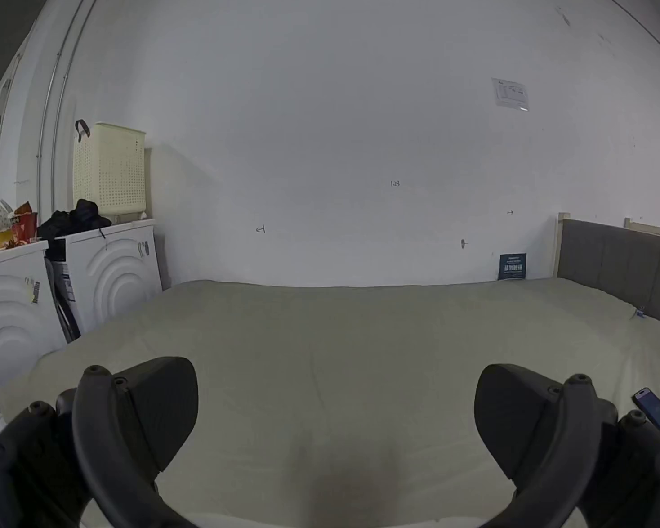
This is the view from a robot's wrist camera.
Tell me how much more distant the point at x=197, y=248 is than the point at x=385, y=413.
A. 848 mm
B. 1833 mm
A.
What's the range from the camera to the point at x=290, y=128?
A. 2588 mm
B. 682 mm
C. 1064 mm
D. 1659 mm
C.
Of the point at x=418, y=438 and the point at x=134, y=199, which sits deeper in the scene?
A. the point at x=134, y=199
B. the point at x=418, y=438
A.
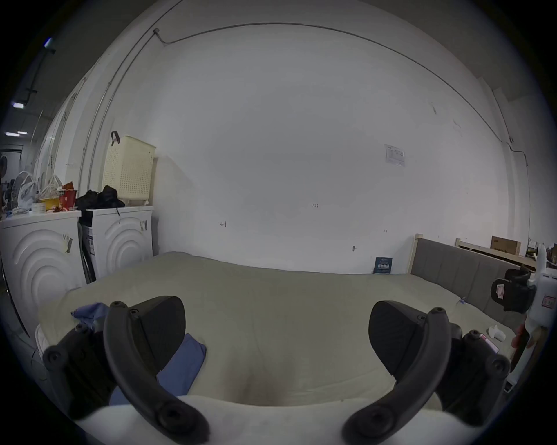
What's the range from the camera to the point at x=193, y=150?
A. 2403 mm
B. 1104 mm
B.
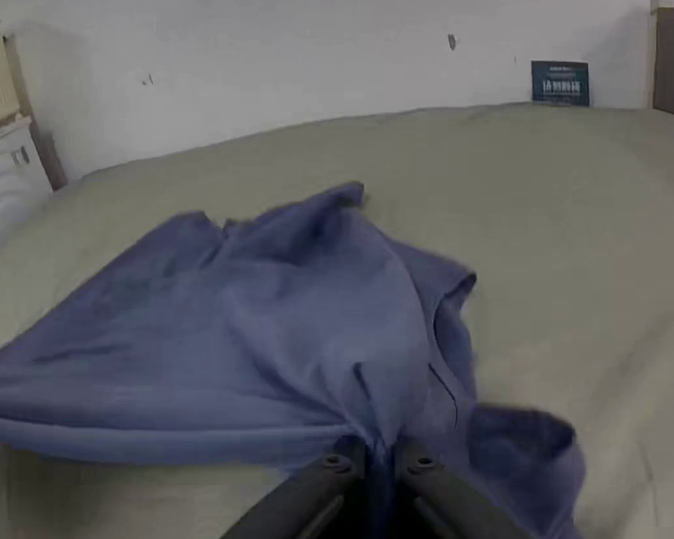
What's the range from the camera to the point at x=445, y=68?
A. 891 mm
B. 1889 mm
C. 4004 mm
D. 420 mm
A.
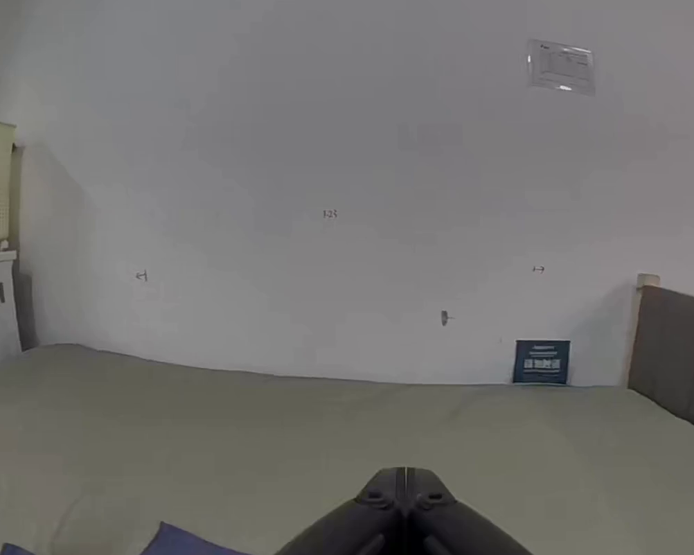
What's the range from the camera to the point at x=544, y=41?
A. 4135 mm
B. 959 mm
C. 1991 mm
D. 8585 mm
B.
